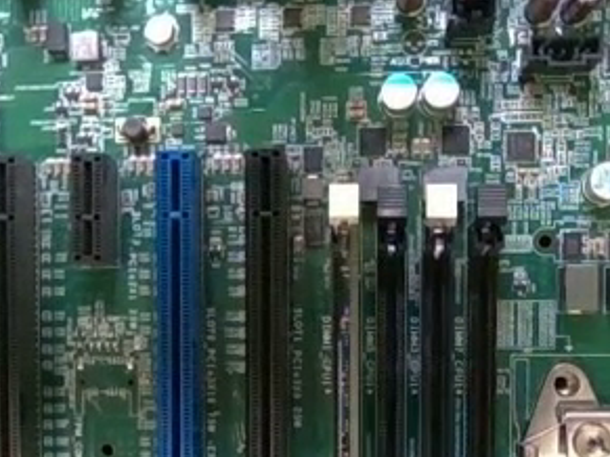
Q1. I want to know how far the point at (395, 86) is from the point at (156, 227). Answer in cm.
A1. 6.2 cm.

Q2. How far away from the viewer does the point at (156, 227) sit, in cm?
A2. 19.2 cm.

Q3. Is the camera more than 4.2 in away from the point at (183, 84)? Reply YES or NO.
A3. YES.

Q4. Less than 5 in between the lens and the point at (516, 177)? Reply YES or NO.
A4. NO.

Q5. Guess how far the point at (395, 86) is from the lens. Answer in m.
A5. 0.189 m.

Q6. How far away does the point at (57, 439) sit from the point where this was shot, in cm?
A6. 19.5 cm.

